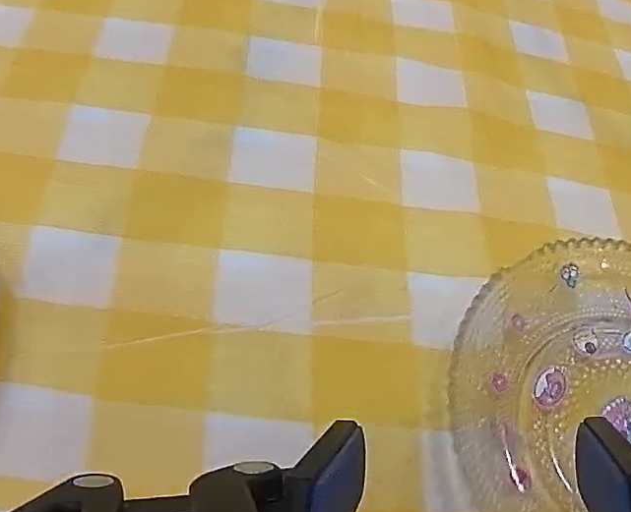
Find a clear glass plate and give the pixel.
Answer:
[618, 363]

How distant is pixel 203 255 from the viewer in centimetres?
23.5

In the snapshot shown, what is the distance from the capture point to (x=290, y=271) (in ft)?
0.781

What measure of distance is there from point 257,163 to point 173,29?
8.1 cm

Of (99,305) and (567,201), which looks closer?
(99,305)

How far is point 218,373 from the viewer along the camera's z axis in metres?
0.212

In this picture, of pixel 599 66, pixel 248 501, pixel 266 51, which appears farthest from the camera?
pixel 599 66

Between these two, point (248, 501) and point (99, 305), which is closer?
point (248, 501)

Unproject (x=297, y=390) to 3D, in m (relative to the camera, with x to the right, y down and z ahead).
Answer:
(-0.006, 0.039, 0.214)

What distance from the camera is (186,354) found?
214mm

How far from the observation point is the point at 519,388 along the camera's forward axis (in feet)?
0.747

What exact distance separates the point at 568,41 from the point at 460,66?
3.09 inches

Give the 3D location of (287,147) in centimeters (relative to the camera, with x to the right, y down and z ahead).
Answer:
(-1.1, -3.9, 26.8)

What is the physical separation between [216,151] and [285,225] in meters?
0.039

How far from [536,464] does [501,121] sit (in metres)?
0.153

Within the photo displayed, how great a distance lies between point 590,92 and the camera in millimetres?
333

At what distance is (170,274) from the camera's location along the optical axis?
22.8cm

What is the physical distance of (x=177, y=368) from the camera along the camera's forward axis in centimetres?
21.1
